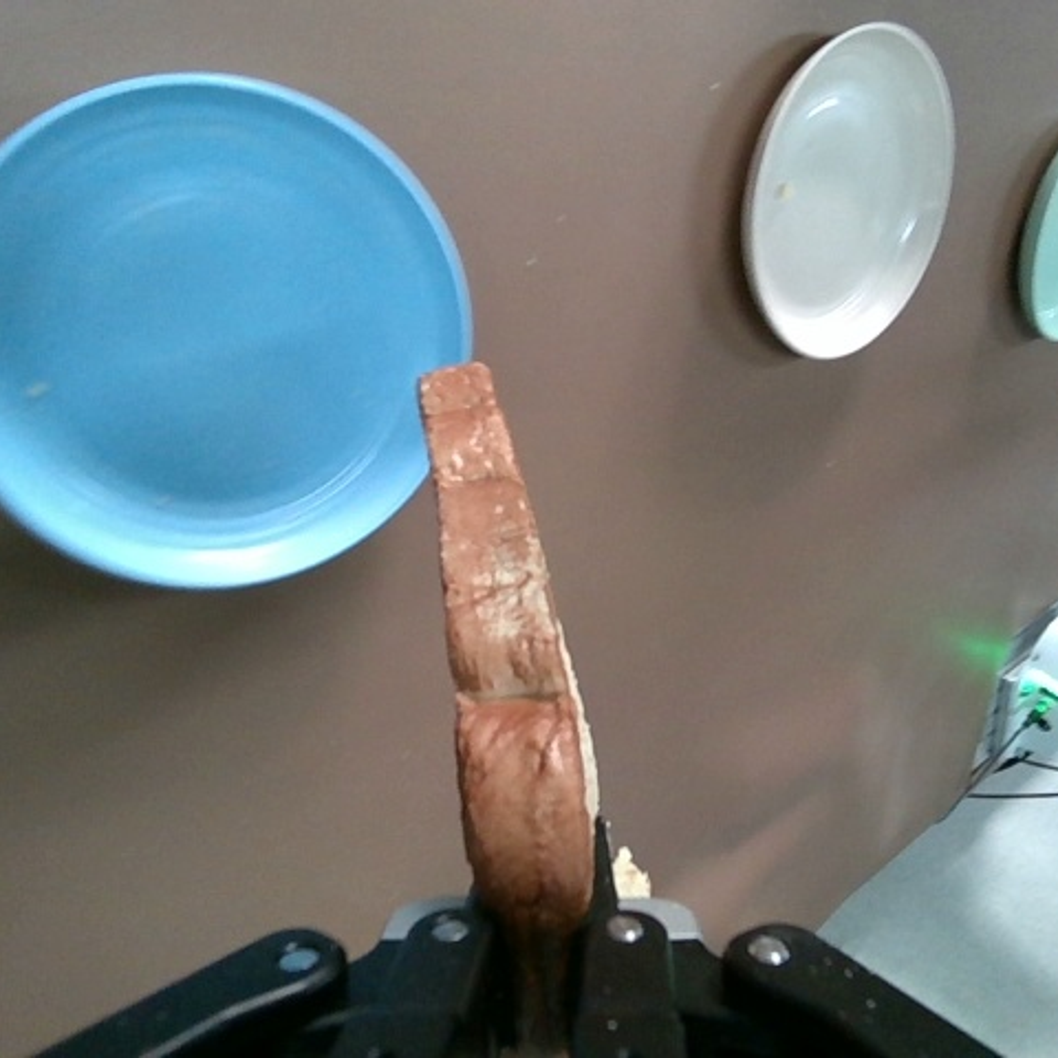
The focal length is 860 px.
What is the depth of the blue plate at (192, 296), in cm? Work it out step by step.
Actual span ≈ 19.4 cm
Edges: (100, 568), (280, 89)
Span in pixels = √((280 - 100)² + (568 - 89)²) = 512 px
Distance = focal length × actual span / span in pixels = 860 × 19.4 / 512 = 32.6 cm
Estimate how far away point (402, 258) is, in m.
0.371
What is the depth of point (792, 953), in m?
0.108
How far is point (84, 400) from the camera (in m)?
0.322
